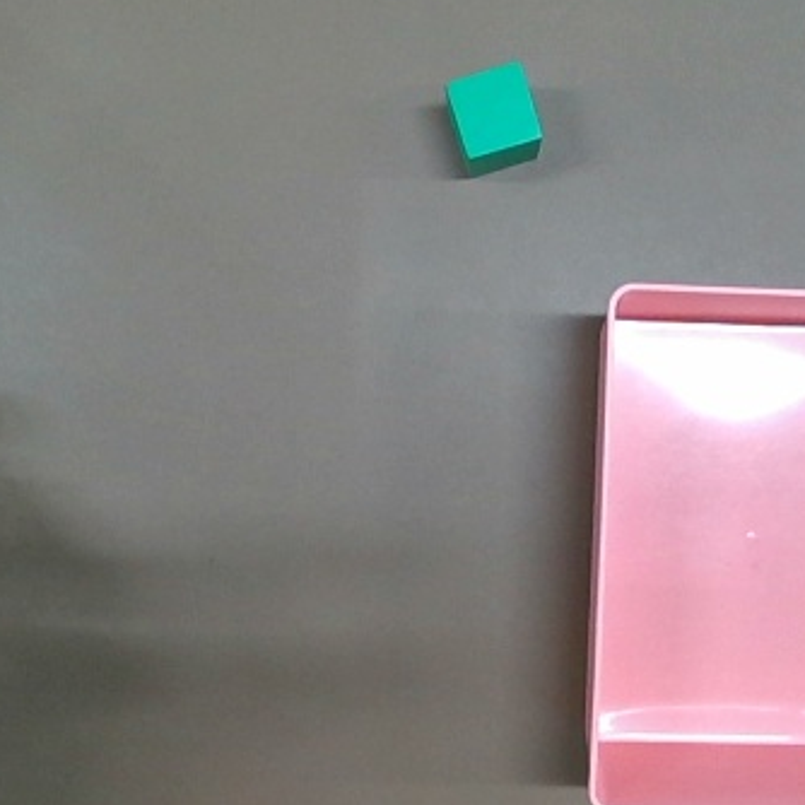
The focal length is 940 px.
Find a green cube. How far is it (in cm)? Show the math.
Location: (492, 104)
Edges: (482, 73), (508, 166)
Apparent size = sqrt((508 - 482)**2 + (166 - 73)**2) = 97 px
Real size ~ 5.8 cm
Distance = focal length * real size / apparent size = 940 * 5.8 / 97 = 56.2 cm
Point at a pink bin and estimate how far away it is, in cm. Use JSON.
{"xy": [803, 442], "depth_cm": 65.2}
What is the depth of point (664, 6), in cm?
61.6
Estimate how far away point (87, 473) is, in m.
0.64
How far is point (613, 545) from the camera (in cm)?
65.8
